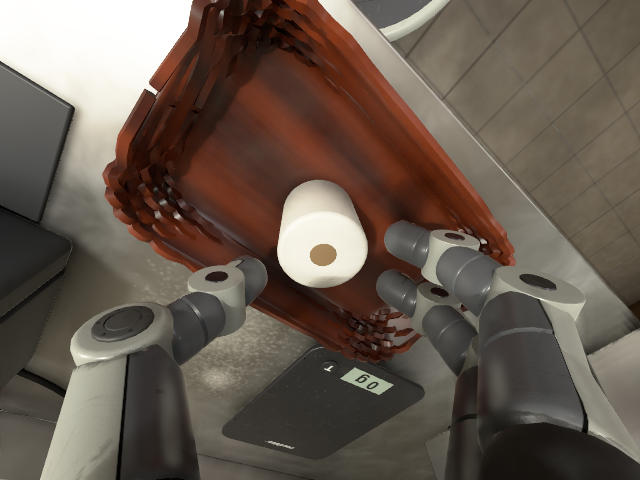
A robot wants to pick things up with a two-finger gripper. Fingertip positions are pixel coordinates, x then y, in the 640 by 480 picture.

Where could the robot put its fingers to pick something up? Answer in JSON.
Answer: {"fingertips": [[265, 234], [376, 221]]}

